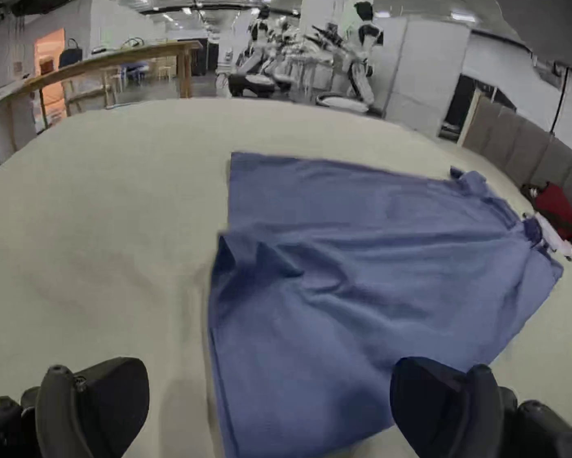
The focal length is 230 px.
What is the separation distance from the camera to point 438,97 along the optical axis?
6.937 ft

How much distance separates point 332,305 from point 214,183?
20.5 cm

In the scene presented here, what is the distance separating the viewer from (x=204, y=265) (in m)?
0.173

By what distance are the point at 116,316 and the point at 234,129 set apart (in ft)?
1.465

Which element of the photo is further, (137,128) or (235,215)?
(137,128)

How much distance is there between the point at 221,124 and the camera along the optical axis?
49.4 centimetres

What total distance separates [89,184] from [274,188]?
25.7 cm

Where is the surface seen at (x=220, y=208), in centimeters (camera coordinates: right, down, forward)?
(-6.8, -2.2, 23.6)

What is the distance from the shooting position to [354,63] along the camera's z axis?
189.2cm

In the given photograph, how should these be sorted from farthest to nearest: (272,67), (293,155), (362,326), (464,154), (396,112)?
(272,67) → (396,112) → (464,154) → (293,155) → (362,326)

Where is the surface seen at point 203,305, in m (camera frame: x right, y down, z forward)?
(-0.056, 0.052, 0.146)

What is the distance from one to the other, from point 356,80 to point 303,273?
2.646 meters

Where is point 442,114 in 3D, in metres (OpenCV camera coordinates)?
(1.846, -1.378, 2.135)

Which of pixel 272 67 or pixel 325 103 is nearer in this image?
pixel 325 103

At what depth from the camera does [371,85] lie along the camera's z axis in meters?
3.054

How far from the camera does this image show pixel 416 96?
240.9 centimetres

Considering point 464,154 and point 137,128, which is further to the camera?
point 464,154

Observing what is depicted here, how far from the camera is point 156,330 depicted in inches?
4.84

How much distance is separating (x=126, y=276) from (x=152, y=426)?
112 mm

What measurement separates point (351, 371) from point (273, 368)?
5.1 cm

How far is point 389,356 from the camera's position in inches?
4.82

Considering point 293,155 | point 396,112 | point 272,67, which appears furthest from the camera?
point 272,67

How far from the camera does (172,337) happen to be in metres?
0.122
